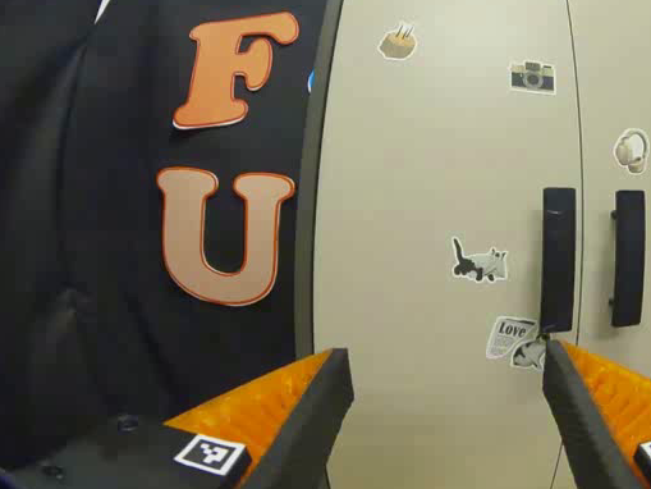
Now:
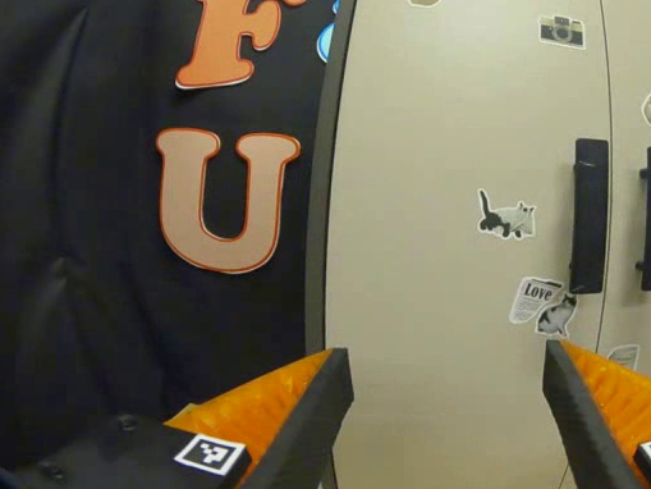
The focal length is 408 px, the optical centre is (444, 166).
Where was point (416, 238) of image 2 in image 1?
[395, 283]
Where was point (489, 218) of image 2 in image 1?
[462, 263]
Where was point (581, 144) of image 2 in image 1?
[548, 192]
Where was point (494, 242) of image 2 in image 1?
[468, 285]
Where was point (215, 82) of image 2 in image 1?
[211, 122]
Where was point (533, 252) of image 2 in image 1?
[507, 294]
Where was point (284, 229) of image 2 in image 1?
[281, 265]
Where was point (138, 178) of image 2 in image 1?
[141, 214]
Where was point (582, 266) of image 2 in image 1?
[552, 308]
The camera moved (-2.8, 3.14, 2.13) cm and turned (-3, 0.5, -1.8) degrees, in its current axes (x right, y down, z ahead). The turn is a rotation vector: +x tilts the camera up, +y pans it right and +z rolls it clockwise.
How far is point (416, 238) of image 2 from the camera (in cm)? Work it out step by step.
Same point in image 1: (395, 283)
Lens distortion: too large to triangulate
Estimated depth ≈ 34.2 cm
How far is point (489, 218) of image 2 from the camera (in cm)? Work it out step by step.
Same point in image 1: (462, 263)
Lens distortion: too large to triangulate
Estimated depth ≈ 34.9 cm
